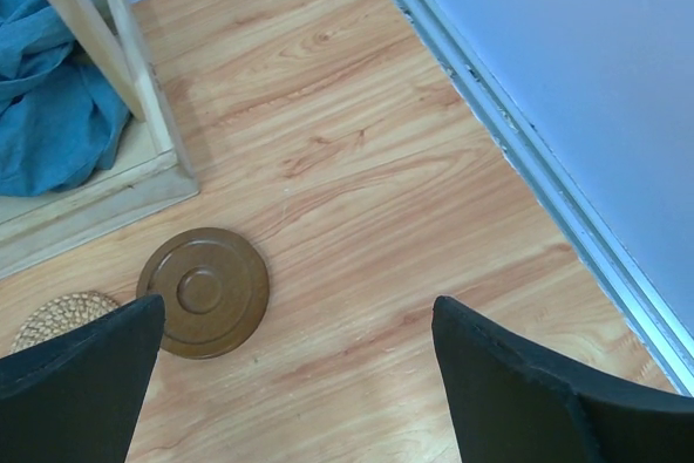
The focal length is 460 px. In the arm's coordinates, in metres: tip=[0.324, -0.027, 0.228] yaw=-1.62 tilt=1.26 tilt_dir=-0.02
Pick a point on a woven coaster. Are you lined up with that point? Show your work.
Woven coaster: pixel (73, 311)
Where the gripper would land if lowered straight down: (332, 382)
Gap right in the picture: about -0.215 m
Gap up in the picture: about 0.057 m
Picture right, in the arm's axes = (cos(yaw), sin(yaw)) = (cos(-1.62), sin(-1.62)) = (-0.049, -0.999)
Picture up, in the arm's axes = (-sin(yaw), cos(yaw)) = (0.999, -0.049)
Move = gap right * picture right + gap up * picture up = -0.215 * (-0.049, -0.999) + 0.057 * (0.999, -0.049) = (0.067, 0.212) m
New position = tip + move = (0.324, -0.027) + (0.067, 0.212) = (0.391, 0.185) m
Distance to move = sqrt(0.067^2 + 0.212^2) = 0.222 m
Lined up (within 0.02 m)? 0.222 >= 0.02, so no
